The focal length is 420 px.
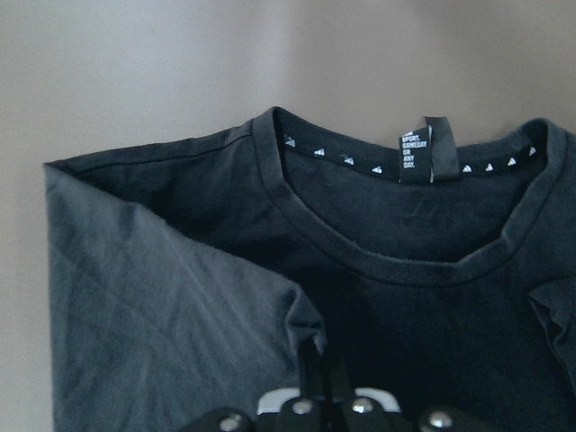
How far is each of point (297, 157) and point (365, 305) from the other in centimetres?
11.3

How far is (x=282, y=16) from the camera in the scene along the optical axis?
386mm

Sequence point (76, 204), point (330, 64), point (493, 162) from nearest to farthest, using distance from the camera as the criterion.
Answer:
point (76, 204), point (493, 162), point (330, 64)

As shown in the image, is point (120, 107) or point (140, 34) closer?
point (120, 107)

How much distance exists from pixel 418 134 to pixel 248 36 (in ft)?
0.58

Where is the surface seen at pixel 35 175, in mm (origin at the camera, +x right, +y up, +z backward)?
(-183, 31, -302)

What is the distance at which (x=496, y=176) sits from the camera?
31.7cm

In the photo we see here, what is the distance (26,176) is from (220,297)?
0.19 m

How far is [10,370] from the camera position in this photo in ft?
0.83

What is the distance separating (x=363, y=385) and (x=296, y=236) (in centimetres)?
9.8

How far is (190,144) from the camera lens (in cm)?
28.6

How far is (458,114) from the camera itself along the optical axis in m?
0.36

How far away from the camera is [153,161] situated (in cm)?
27.6

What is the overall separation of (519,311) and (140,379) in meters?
0.24

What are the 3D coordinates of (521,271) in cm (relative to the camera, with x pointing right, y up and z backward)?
(15.9, -3.6, -28.5)

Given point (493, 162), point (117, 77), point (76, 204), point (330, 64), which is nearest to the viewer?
point (76, 204)

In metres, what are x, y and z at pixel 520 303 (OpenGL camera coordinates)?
(0.155, -0.057, -0.280)

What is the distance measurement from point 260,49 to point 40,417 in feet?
1.05

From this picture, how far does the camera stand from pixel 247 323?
0.677 feet

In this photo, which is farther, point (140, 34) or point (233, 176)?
point (140, 34)

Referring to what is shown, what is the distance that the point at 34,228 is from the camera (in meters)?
0.29

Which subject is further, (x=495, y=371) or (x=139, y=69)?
(x=139, y=69)

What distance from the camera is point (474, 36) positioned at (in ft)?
1.33
